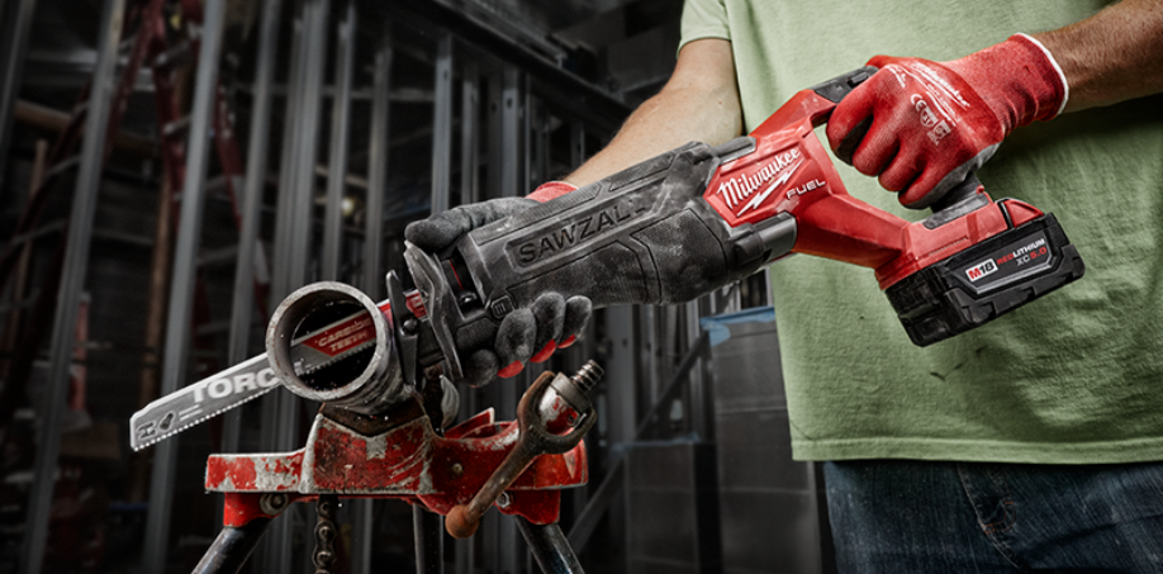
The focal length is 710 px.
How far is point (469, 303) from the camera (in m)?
0.42
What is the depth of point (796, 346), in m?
0.63
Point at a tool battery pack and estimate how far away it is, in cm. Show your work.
Pixel: (986, 280)
Endpoints: (900, 318), (1072, 245)
Size in pixels = sqrt((1072 - 900)^2 + (318 - 245)^2) = 187 px
Physical size: about 12.8 cm
Distance = focal length * physical size / size in pixels = 710 * 12.8 / 187 = 48.6 cm
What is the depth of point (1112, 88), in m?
0.47
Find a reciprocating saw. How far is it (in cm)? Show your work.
Pixel: (650, 265)
Endpoints: (133, 425), (1053, 219)
Size in pixels = sqrt((1053 - 133)^2 + (425 - 219)^2) = 943 px
Physical size: about 60.3 cm
Distance = focal length * physical size / size in pixels = 710 * 60.3 / 943 = 45.4 cm
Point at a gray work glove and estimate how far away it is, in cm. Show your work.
Pixel: (518, 323)
Endpoints: (450, 209), (544, 360)
Size in pixels = sqrt((544 - 450)^2 + (360 - 209)^2) = 178 px
Physical size: about 10.5 cm
Distance = focal length * physical size / size in pixels = 710 * 10.5 / 178 = 41.9 cm
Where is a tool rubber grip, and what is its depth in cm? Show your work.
Pixel: (611, 245)
Endpoints: (428, 294), (789, 218)
Size in pixels = sqrt((789 - 428)^2 + (294 - 218)^2) = 369 px
Physical size: about 23.1 cm
Distance = focal length * physical size / size in pixels = 710 * 23.1 / 369 = 44.4 cm
